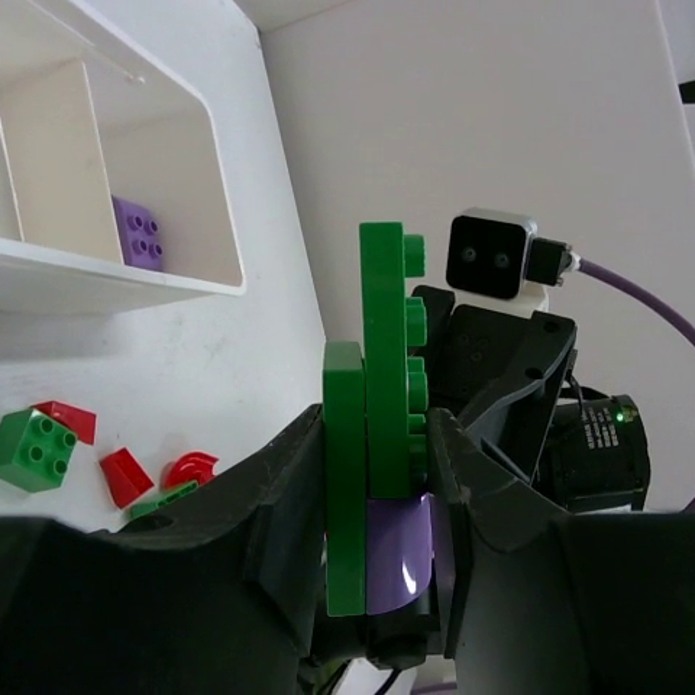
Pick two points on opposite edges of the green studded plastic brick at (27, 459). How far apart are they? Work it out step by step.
True size ≈ 3.6 cm
Opposite edges: (16, 484), (47, 417)
Size in pixels = √((47 − 16)² + (484 − 417)²) = 74 px
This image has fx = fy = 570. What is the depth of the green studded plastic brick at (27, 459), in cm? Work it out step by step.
Distance = focal length × true size / size in pixels = 570 × 3.6 / 74 = 27.7 cm
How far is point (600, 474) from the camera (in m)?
0.308
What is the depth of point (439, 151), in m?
0.810
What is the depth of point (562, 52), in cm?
76.7
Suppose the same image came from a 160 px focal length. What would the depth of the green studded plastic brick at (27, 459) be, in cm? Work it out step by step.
Distance = focal length × true size / size in pixels = 160 × 3.6 / 74 = 7.8 cm
